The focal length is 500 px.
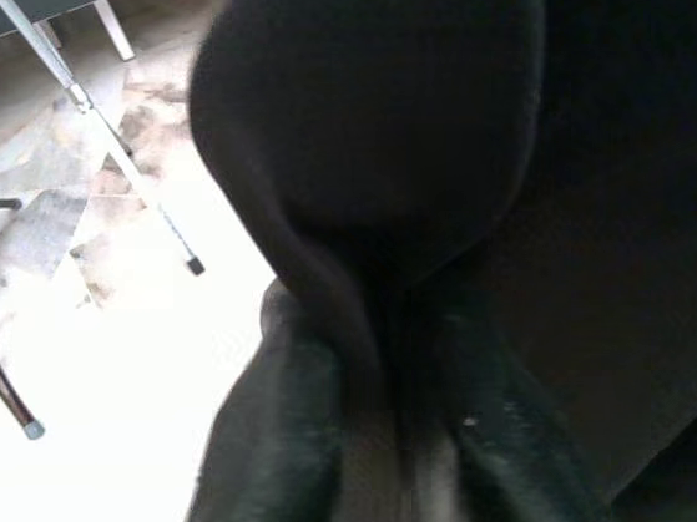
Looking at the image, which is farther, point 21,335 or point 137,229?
point 137,229

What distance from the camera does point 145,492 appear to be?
29.37 inches

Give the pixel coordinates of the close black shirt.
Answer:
(408,158)

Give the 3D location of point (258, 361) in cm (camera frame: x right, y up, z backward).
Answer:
(-1.1, -1.2, -6.1)

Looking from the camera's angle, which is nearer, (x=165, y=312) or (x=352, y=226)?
(x=352, y=226)

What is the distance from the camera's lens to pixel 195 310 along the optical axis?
928 millimetres

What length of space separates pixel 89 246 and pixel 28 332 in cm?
21.4

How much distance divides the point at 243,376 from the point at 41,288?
112.1 cm

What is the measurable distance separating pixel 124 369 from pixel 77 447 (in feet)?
0.470

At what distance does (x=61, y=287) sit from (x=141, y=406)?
0.347 metres

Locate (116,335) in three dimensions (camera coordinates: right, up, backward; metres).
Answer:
(-0.429, -0.139, -0.911)

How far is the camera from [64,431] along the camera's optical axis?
813 mm

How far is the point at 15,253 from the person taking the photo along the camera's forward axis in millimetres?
1066

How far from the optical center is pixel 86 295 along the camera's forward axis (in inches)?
38.36

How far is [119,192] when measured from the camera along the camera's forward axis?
1.152 metres

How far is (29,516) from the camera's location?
0.742m

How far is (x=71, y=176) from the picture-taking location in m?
1.210

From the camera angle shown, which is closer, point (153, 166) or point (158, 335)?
point (158, 335)
